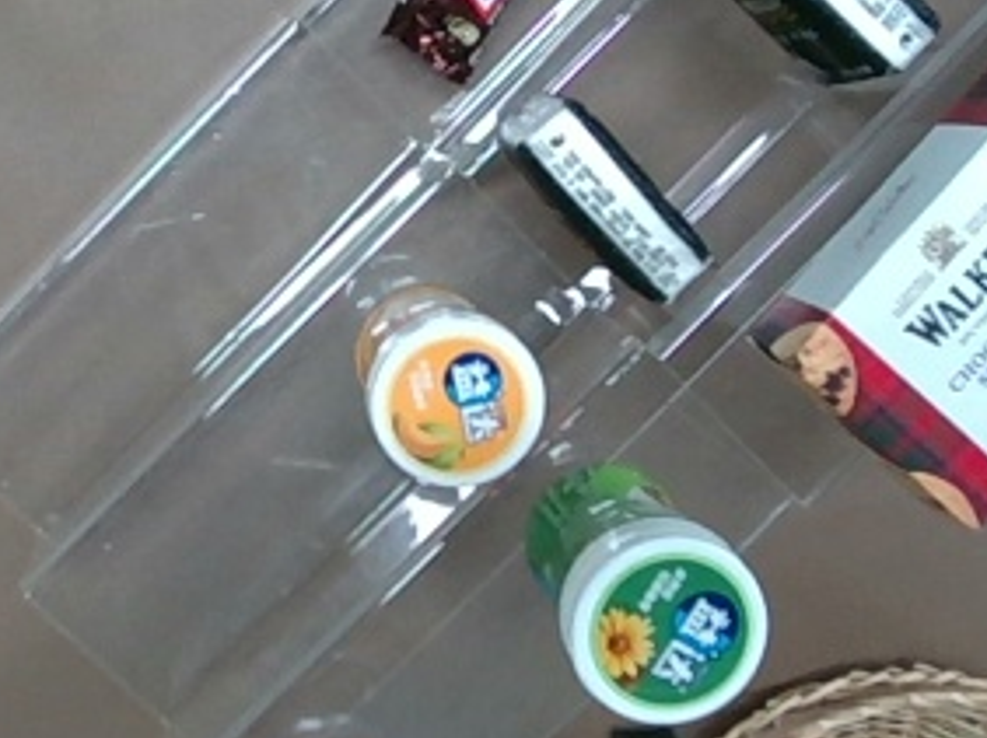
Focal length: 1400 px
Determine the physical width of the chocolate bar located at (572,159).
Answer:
2.9 cm.
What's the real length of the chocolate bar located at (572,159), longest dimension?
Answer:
7.7 cm.
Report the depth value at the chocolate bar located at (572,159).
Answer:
44.7 cm.
